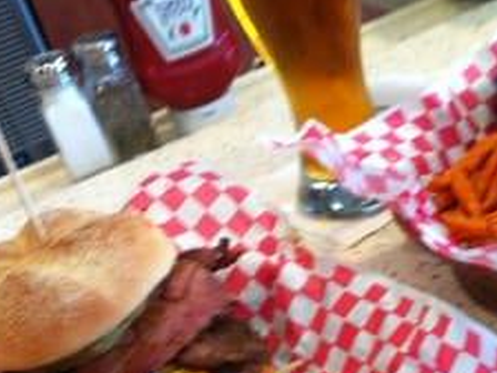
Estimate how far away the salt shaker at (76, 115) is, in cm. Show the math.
Endpoints: (39, 53), (96, 173)
Real size ≈ 14.2 cm
Size in the image = √((96 − 39)² + (173 − 53)²) = 133 px
Focal length ≈ 1140 px
Depth = focal length × real size ÷ size in the image = 1140 × 14.2 ÷ 133 = 121.7 cm
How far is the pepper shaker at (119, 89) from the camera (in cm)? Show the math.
Endpoints: (86, 35), (142, 153)
Real size ≈ 14.1 cm
Size in the image = √((142 − 86)² + (153 − 35)²) = 131 px
Depth = focal length × real size ÷ size in the image = 1140 × 14.1 ÷ 131 = 122.7 cm
